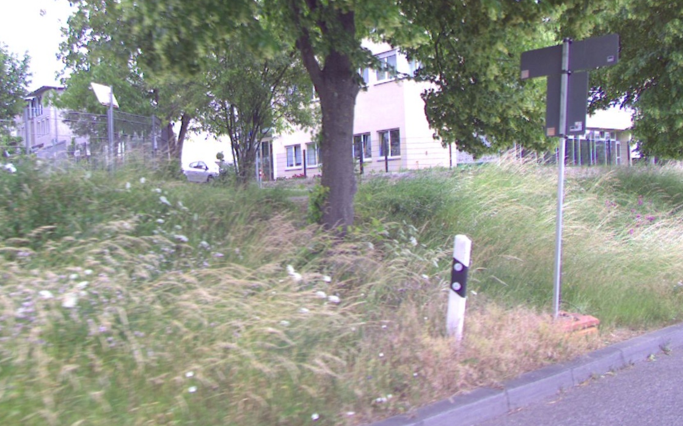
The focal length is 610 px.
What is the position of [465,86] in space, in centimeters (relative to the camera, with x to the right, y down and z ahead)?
(164, -165, 858)

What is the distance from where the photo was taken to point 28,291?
4807mm

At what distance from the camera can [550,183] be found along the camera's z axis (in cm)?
1422

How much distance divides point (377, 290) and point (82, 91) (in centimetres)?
1831

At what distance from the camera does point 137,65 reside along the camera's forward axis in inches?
237

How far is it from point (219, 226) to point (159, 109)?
14196 millimetres

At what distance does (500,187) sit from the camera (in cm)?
1397

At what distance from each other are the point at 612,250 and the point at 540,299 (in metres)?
2.05

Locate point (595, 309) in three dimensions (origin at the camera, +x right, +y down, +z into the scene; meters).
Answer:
(2.88, 1.06, 7.61)

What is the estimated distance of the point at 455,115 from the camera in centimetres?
971

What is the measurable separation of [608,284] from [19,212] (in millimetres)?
7211

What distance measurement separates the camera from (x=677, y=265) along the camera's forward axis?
8827 mm

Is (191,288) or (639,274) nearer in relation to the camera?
(191,288)

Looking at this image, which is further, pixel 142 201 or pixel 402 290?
pixel 142 201

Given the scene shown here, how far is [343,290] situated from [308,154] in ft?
92.7

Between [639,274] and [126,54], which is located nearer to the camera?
[126,54]

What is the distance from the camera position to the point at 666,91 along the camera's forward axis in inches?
632

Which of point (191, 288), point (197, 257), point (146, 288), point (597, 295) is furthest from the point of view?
point (597, 295)

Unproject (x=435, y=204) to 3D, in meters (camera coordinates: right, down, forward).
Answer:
(1.68, -0.15, 11.64)

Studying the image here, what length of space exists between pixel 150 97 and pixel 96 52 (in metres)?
18.0

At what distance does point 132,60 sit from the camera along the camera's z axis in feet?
20.1

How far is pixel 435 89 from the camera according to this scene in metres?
9.92

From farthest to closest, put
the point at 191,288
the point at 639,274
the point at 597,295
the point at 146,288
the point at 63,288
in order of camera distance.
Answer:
the point at 639,274, the point at 597,295, the point at 191,288, the point at 146,288, the point at 63,288
